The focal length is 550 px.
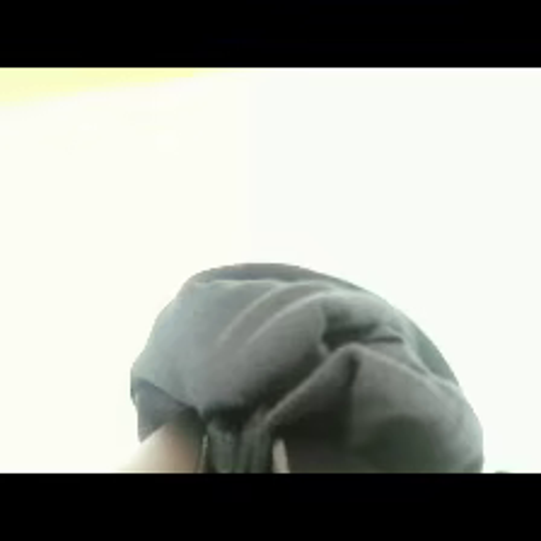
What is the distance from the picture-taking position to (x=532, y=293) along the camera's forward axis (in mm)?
427

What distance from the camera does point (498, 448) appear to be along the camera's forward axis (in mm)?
415

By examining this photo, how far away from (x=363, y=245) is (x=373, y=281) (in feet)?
0.107

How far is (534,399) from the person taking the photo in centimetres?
41.4

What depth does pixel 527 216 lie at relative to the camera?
0.438 m

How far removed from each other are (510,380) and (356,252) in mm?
155

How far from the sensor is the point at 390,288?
1.500 feet

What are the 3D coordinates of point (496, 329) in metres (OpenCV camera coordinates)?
(0.203, 0.023, 0.430)

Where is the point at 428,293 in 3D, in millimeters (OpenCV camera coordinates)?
(157, -6, 448)

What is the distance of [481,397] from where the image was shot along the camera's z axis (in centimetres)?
42.4

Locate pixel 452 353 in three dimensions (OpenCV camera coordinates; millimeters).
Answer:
(171, 42, 435)

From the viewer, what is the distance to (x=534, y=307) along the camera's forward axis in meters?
0.425

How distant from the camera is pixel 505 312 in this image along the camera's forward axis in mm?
430

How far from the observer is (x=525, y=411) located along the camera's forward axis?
415mm
